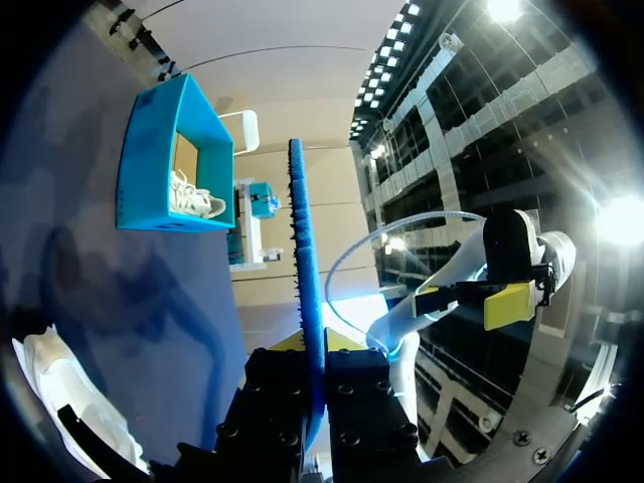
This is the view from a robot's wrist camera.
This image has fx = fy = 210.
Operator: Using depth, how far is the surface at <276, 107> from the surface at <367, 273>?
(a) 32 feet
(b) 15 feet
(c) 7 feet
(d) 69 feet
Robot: (c)
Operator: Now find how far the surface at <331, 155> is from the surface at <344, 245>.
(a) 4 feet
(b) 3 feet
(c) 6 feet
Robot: (a)
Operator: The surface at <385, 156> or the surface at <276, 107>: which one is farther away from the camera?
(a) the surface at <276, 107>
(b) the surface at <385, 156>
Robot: (b)
